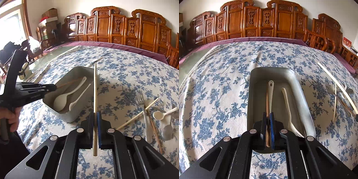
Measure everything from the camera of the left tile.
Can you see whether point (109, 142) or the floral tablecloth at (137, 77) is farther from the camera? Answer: the floral tablecloth at (137, 77)
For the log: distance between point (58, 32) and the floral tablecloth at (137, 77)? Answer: ~1.914 metres
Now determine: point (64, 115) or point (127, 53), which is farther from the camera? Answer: point (127, 53)
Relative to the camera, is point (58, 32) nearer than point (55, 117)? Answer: no
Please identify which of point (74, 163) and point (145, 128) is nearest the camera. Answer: point (74, 163)
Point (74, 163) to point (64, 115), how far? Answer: ~0.167 metres
